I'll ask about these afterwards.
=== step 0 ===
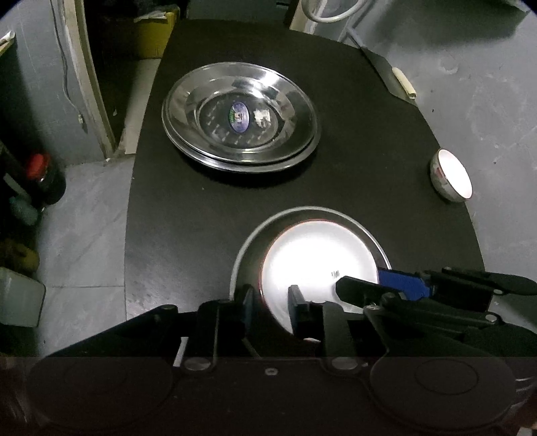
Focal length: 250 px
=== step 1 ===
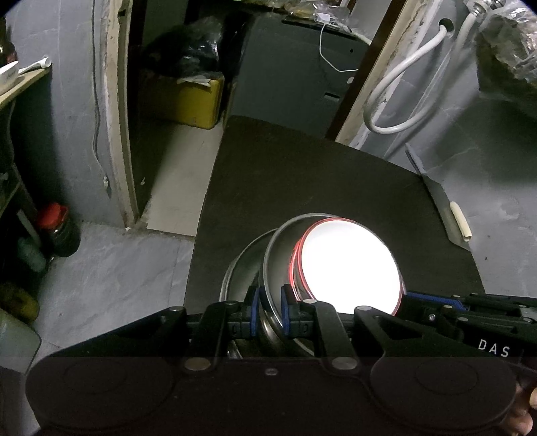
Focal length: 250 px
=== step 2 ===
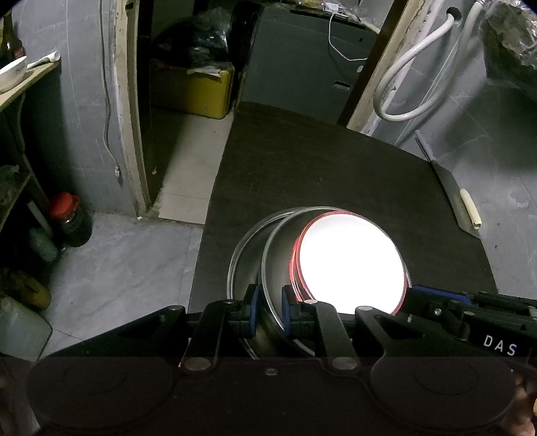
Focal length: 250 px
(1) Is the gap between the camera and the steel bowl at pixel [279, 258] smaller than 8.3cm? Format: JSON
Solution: {"answer": false}
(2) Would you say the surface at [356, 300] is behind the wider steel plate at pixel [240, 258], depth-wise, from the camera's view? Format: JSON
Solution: {"answer": false}
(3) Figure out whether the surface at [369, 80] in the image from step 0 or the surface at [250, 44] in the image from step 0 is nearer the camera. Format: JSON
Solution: {"answer": "surface at [250, 44] in the image from step 0"}
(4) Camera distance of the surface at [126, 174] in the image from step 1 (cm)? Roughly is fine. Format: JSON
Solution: {"answer_cm": 77}
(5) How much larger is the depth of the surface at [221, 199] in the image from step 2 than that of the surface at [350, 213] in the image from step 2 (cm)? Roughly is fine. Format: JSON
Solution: {"answer_cm": 6}
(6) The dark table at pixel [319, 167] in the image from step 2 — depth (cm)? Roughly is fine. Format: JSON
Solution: {"answer_cm": 32}
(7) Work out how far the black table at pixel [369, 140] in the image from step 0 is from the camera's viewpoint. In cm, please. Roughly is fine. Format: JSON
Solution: {"answer_cm": 30}
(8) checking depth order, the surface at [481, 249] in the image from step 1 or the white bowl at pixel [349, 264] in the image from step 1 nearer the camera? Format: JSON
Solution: {"answer": "white bowl at pixel [349, 264] in the image from step 1"}
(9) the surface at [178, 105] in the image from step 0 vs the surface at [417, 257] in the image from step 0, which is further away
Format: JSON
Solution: {"answer": "surface at [417, 257] in the image from step 0"}
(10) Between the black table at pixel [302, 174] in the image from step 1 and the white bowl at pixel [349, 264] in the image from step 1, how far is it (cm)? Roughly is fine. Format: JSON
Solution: {"answer_cm": 19}
